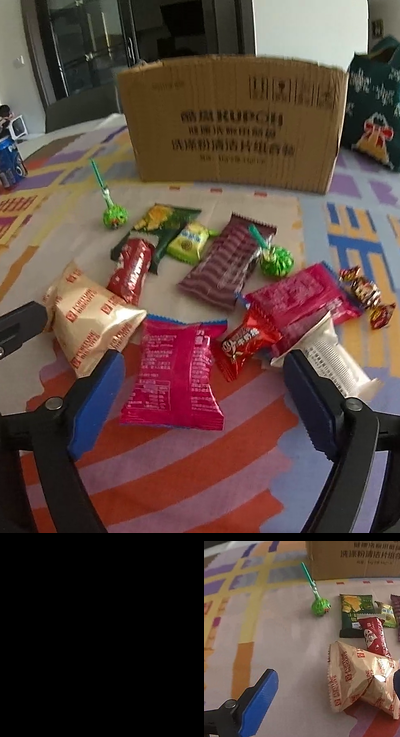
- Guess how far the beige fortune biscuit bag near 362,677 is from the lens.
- It's 12.6 cm away.
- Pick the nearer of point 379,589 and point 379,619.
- That's point 379,619.
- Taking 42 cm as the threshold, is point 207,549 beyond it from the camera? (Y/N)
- Y
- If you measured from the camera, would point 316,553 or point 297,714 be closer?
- Point 297,714, it seems.
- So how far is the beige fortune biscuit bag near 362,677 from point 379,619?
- ~8.4 cm
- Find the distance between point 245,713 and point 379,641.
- 14.8 cm
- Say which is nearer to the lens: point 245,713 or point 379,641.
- The nearer one is point 245,713.
